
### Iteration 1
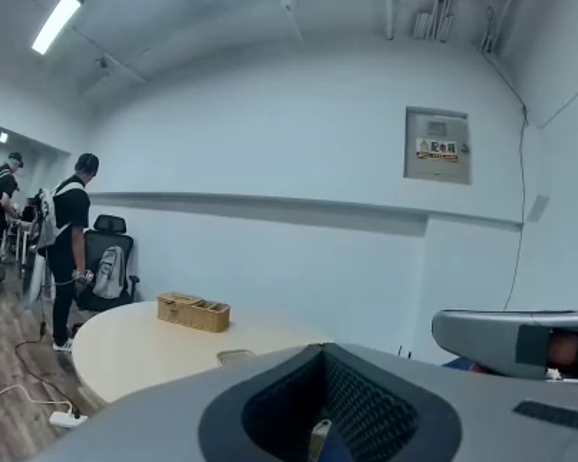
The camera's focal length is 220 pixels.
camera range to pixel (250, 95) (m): 1.70
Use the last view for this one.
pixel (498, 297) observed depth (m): 0.98
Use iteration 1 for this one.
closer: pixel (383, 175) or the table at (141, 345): table at (141, 345)

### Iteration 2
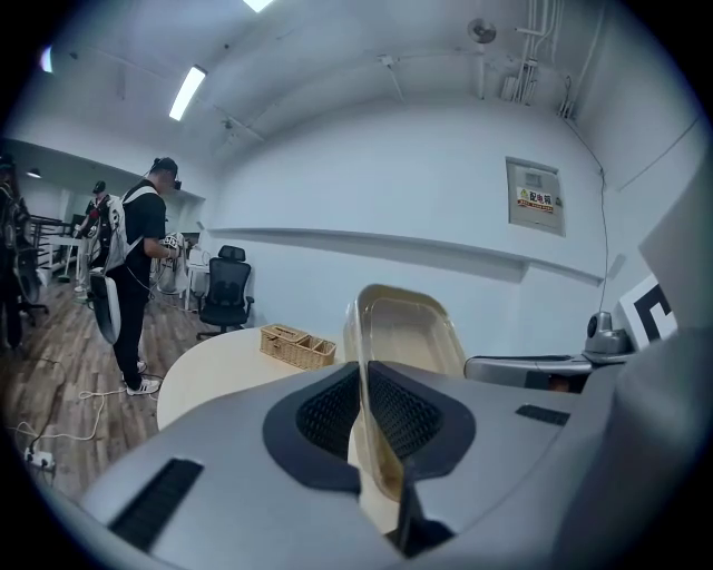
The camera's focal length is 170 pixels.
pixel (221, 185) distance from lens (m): 2.36
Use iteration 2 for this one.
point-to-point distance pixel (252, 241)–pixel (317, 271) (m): 1.18
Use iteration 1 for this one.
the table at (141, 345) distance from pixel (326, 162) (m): 1.39
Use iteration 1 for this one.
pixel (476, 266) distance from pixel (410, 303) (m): 0.50
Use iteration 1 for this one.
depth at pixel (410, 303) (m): 1.26
